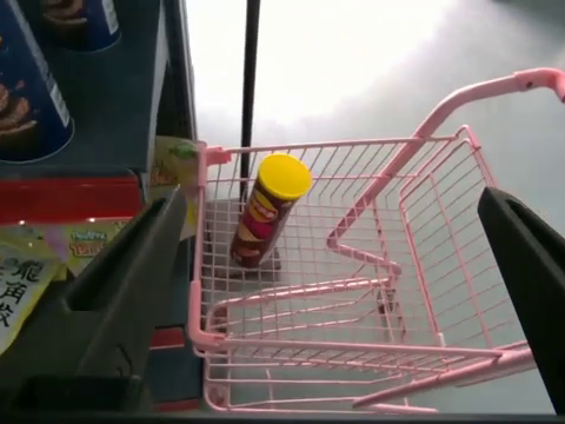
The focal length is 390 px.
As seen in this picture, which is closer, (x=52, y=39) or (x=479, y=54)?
(x=52, y=39)

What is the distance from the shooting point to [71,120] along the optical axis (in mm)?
319

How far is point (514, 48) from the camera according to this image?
2.388 meters

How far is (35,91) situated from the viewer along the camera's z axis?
0.856ft

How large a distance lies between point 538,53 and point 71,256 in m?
2.886

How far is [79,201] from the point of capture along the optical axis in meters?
0.312

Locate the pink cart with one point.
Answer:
(544,81)

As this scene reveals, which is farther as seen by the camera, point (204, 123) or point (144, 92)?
point (204, 123)

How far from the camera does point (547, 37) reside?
2.530 metres

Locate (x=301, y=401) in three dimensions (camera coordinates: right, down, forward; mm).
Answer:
(55, 526, 1065)

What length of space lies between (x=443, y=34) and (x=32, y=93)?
261.5cm

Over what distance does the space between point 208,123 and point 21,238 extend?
1.079 m

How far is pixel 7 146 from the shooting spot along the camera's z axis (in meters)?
0.281

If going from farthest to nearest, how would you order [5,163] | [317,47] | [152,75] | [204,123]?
[317,47], [204,123], [152,75], [5,163]

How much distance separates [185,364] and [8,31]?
0.902 metres

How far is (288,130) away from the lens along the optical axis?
1.731 m

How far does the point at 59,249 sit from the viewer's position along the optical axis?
0.580 metres

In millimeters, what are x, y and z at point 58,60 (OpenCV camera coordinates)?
(-210, -142, 371)
